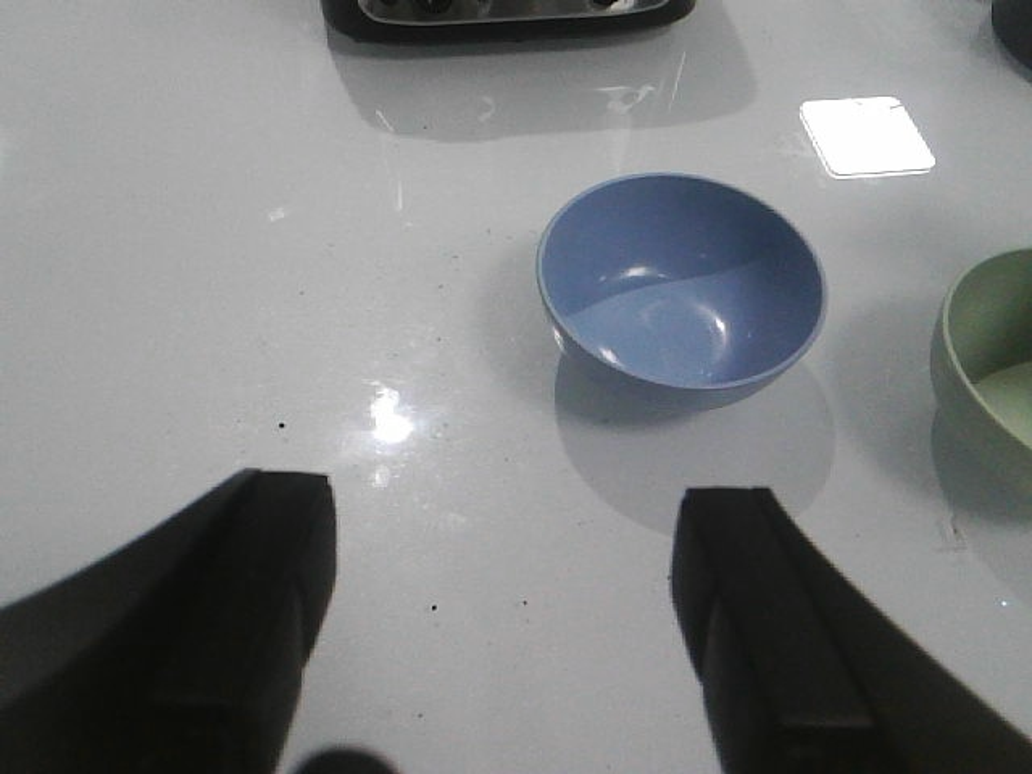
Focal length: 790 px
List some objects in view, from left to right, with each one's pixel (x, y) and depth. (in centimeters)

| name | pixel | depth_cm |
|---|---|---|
| black plastic object | [186, 649] | 8.0 |
| blue bowl | [692, 292] | 42.8 |
| black plastic object | [797, 671] | 7.7 |
| white square sticker | [852, 137] | 51.3 |
| green bowl | [981, 350] | 39.4 |

